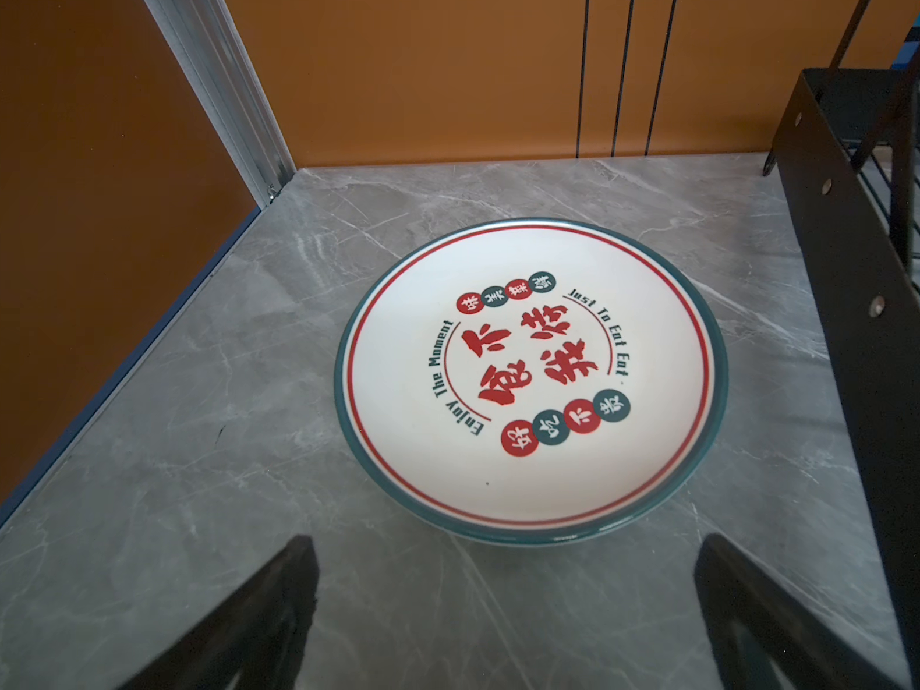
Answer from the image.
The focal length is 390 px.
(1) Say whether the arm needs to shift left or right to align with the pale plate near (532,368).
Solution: right
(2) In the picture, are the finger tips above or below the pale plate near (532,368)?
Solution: below
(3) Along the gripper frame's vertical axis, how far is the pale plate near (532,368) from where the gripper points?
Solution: 0.026 metres down
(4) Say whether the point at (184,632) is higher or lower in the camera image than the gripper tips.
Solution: lower
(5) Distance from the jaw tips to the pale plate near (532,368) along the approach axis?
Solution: around 0.126 metres
